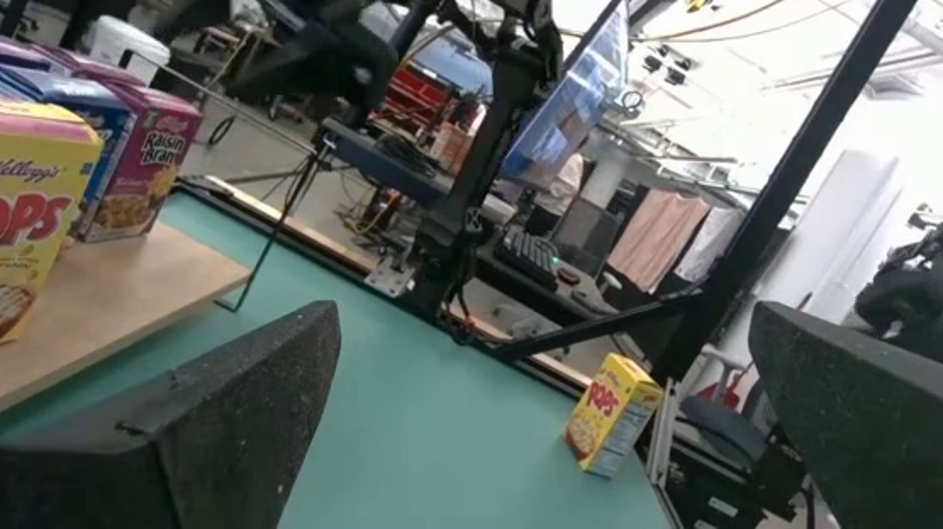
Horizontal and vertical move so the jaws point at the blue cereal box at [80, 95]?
Left 0.269 m; up 0.019 m.
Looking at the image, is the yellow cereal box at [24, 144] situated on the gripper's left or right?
Left.
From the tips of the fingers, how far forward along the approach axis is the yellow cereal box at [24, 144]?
0.145 m.
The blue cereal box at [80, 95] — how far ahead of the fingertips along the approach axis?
0.246 m.
